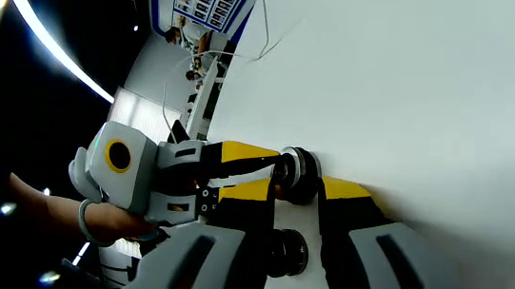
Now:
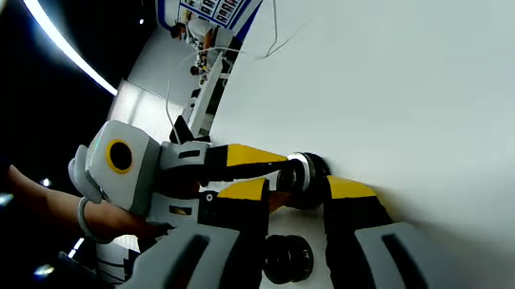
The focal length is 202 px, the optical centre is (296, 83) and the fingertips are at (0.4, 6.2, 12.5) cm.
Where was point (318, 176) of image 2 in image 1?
[308, 169]
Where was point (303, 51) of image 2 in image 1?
[292, 52]
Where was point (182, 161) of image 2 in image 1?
[178, 159]
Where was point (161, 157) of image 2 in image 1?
[158, 156]
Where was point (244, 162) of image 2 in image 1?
[237, 157]
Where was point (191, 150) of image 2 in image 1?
[187, 149]
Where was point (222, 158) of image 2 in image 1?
[216, 154]
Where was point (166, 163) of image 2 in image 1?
[163, 162]
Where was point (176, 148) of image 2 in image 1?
[173, 148]
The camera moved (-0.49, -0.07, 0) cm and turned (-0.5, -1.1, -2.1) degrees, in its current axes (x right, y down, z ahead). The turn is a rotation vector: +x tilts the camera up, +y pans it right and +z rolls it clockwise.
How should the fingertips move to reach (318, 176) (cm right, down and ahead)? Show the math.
In image 1: (308, 169)
Lens distortion: small
Corrected for the turn = (308, 169) rotated by (0.5, 1.1, 2.1) degrees = (309, 167)
Parallax in x = 309 − 318 = -9 px, too small to triangulate
Estimated depth ≈ 12.0 cm
Right of the camera ≈ 1.4 cm
Down from the camera ≈ 6.0 cm
Offset = (right, down, depth) − fingertips = (1.4, 6.0, 12.0) − (0.4, 6.2, 12.5) = (1.0, -0.2, -0.5) cm
Is that point where the fingertips would close? yes
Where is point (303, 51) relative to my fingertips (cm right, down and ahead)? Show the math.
In image 1: (292, 52)
Lens distortion: small
Corrected for the turn = (292, 52) rotated by (0.5, 1.1, 2.1) degrees = (297, 50)
Parallax in x = 297 − 303 = -6 px, too small to triangulate
Estimated depth ≈ 25.1 cm
Right of the camera = (x − centre x) × depth ÷ focal length = (303 − 296) × 25.1 ÷ 202 = 0.9 cm
Down from the camera = (y − centre y) × depth ÷ focal length = (51 − 83) × 25.1 ÷ 202 = -4.0 cm
Offset = (right, down, depth) − fingertips = (0.9, -4.0, 25.1) − (0.4, 6.2, 12.5) = (0.5, -10.2, 12.6) cm
Is that point where the fingertips would close? no
